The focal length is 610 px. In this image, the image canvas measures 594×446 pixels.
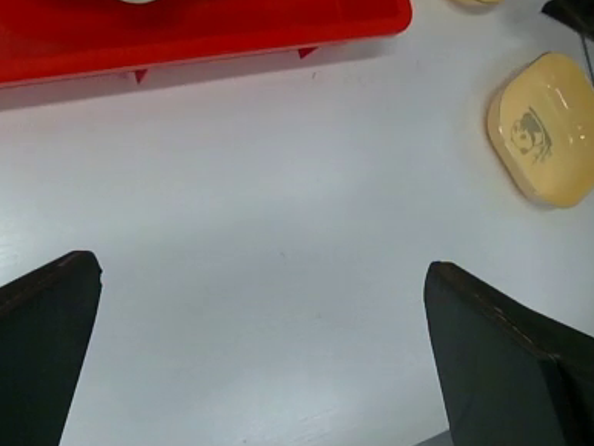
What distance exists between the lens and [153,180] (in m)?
0.46

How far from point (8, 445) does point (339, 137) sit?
0.46 meters

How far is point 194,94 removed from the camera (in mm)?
483

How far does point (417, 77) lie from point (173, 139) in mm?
251

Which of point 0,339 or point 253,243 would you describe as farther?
point 253,243

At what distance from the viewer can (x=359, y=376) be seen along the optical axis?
1.728 feet

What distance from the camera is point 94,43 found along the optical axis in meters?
0.45

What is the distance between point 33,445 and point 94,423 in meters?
0.35

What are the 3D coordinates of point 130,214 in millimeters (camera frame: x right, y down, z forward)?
(-126, -7, 453)

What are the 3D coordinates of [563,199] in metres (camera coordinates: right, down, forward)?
(0.274, -0.025, 0.624)

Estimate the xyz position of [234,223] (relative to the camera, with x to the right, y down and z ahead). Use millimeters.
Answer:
(-50, 0, 489)

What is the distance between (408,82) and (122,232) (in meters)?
0.30

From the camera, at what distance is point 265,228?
1.641 ft

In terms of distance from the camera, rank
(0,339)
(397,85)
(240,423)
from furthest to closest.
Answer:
1. (397,85)
2. (240,423)
3. (0,339)

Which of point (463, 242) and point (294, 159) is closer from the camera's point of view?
point (294, 159)

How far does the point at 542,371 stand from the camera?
3.28 inches

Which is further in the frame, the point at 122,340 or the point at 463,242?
the point at 463,242

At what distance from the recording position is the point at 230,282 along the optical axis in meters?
0.48

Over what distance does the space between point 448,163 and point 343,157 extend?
4.59 inches

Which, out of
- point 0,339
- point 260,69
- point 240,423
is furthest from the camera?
point 260,69

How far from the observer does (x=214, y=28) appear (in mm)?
492

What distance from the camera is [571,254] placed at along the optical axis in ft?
2.13

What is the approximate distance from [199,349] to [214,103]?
19.6 centimetres
